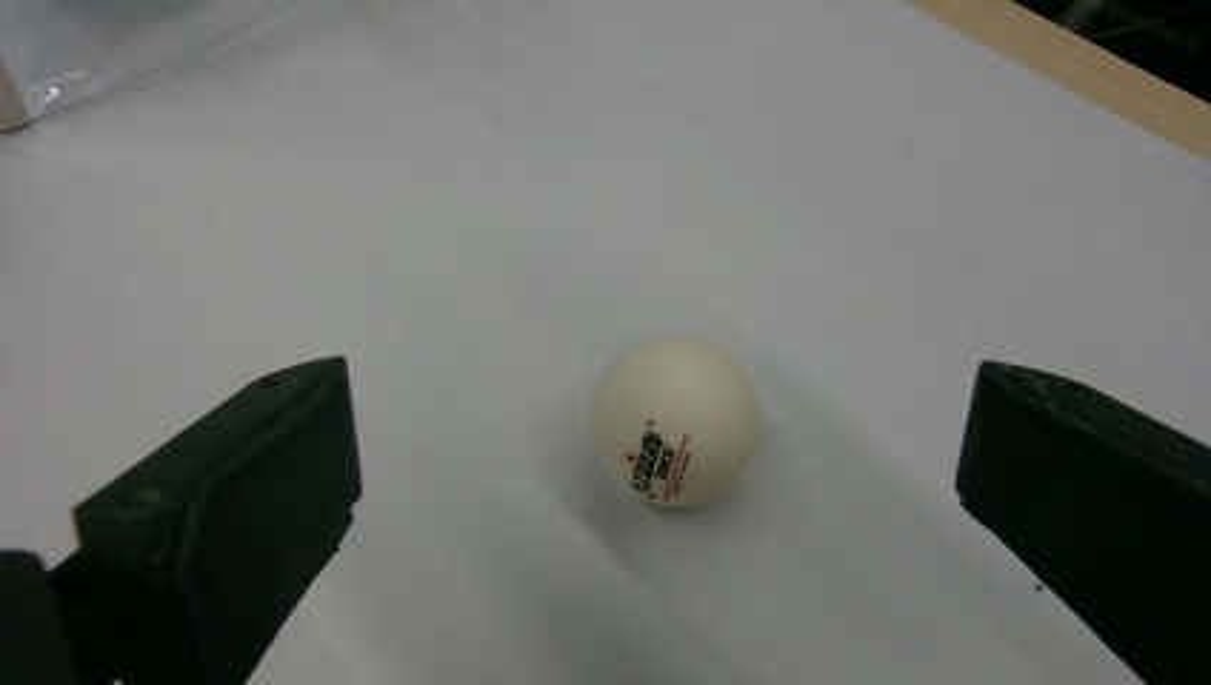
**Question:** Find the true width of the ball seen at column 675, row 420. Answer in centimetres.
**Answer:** 3.8

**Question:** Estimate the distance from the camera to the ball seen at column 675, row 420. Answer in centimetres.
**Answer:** 12.9

